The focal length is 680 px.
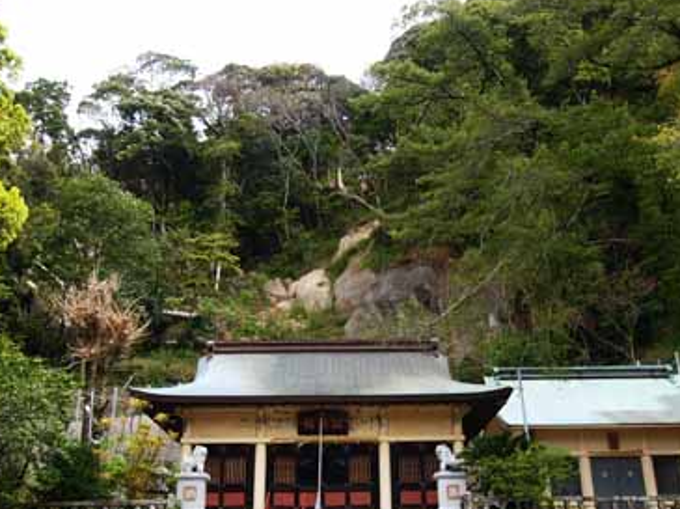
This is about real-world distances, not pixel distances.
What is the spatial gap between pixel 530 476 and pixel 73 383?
10.8 m

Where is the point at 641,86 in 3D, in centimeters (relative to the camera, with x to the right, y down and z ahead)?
(1059, -586, 2467)

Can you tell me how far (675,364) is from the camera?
24.2 m

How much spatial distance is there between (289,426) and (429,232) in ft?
32.4

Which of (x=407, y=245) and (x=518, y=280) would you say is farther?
(x=407, y=245)

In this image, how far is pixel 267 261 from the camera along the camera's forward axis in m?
43.4

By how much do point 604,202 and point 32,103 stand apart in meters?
35.3

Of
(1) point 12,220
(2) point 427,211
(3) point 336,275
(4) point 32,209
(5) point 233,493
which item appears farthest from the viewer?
(3) point 336,275

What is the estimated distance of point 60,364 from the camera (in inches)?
1180

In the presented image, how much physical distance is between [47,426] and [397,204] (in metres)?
25.5

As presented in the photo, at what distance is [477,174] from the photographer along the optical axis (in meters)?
21.0

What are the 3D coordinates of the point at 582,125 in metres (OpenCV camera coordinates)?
(6.87, -3.63, 19.83)

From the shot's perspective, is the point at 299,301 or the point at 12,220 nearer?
the point at 12,220

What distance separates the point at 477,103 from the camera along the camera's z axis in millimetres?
20669

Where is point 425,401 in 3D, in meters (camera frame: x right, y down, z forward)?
(2.31, 3.99, 18.21)

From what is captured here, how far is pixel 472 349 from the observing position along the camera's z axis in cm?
3012

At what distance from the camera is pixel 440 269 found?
3508cm

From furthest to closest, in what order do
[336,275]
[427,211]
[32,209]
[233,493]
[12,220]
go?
[336,275] > [32,209] > [427,211] > [233,493] > [12,220]

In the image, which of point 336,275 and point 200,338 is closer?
point 200,338

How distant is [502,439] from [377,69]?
1673cm

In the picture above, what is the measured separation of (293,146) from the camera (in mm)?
46025

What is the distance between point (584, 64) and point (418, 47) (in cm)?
756

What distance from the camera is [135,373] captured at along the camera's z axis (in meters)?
29.0
